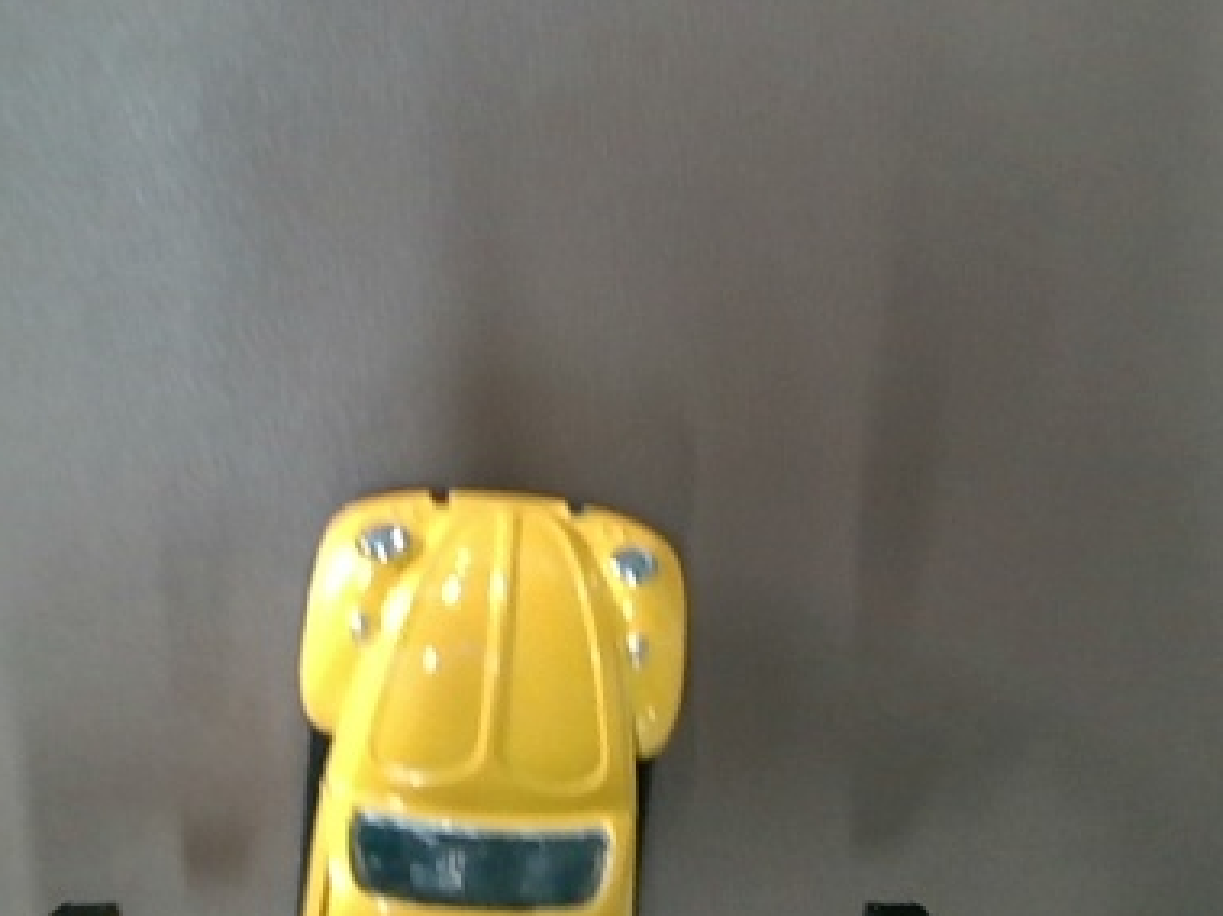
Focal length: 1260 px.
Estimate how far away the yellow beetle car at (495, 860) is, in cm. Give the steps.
Actual span ≈ 3.9 cm
Endpoints: (309, 849), (634, 869)
Apparent span = √((634 − 309)² + (869 − 849)²) = 326 px
Depth = focal length × actual span ÷ apparent span = 1260 × 3.9 ÷ 326 = 15.1 cm
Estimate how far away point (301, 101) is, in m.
0.158
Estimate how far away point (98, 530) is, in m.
0.164
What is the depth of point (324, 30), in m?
0.157
